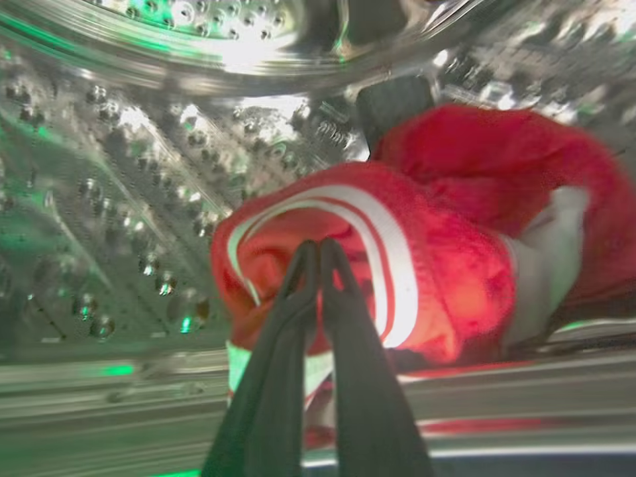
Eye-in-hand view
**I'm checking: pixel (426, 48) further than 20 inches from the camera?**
No.

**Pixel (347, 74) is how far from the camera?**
It's about 11.9 inches away.

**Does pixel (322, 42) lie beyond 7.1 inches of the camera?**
Yes.

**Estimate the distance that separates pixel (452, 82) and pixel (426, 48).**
It's about 1.7 inches.

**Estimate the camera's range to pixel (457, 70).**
The depth is 11.4 inches.

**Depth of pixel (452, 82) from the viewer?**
Maybe 11.4 inches.

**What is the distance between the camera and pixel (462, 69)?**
Looks like 11.4 inches.

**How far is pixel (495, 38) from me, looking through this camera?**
10.8 inches, roughly.

